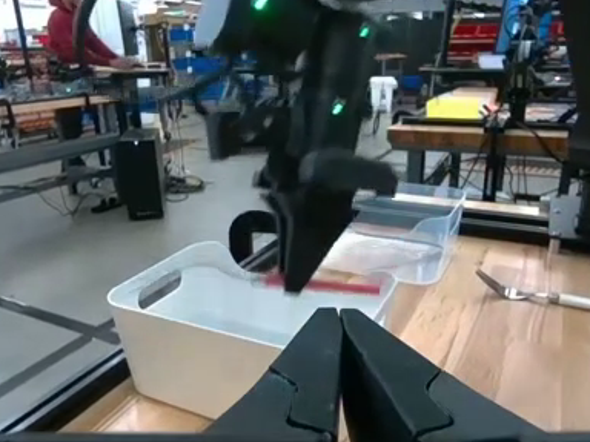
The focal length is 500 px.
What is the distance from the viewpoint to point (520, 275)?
0.577 meters

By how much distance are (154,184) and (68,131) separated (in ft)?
2.866

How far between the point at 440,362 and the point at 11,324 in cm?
230.8

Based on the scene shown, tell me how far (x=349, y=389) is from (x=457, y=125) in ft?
5.873

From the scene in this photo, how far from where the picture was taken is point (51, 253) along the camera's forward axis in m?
3.028

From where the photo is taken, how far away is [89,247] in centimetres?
310.1

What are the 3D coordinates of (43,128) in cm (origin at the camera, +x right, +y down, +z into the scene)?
(-195.8, -72.0, 390.5)

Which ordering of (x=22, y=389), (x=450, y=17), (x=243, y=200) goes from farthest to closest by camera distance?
(x=243, y=200) → (x=450, y=17) → (x=22, y=389)

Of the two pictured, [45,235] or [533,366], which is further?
[45,235]

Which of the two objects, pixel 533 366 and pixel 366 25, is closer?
pixel 366 25

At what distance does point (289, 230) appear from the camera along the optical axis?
0.361 meters

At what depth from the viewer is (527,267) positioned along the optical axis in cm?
59.5

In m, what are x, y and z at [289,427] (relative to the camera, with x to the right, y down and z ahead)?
(-0.001, 0.024, 0.057)

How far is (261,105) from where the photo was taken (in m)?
0.347

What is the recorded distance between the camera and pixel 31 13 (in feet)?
15.097

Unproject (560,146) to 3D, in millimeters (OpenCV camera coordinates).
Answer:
(802, -224, 1507)

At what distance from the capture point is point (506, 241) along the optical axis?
2.213 ft

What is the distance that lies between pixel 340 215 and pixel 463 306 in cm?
22.6

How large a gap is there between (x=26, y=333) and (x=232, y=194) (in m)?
2.255

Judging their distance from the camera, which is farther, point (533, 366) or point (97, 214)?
point (97, 214)

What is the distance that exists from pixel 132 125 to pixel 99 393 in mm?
4090

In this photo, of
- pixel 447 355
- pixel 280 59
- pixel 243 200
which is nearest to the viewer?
pixel 280 59

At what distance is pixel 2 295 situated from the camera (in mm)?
2486
